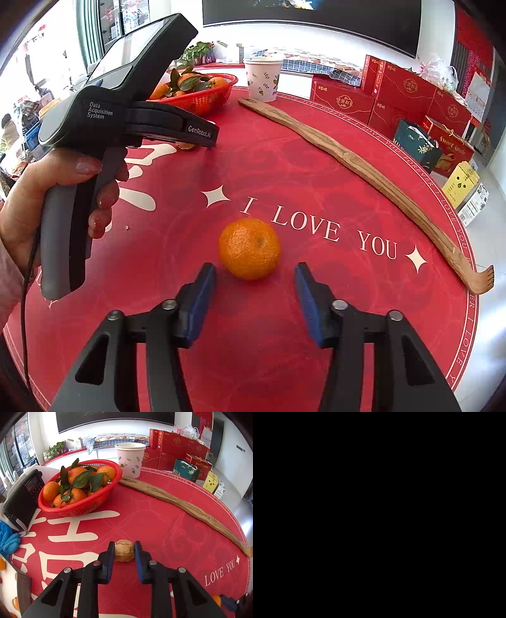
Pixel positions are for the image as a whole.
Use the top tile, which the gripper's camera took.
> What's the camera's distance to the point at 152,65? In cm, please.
8 centimetres.
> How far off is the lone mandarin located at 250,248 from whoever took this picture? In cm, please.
10 centimetres.
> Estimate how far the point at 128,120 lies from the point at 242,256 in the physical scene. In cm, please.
10 centimetres.
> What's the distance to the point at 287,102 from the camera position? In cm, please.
32 centimetres.
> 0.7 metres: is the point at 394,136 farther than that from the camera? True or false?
True.
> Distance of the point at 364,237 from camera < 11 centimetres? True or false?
False.
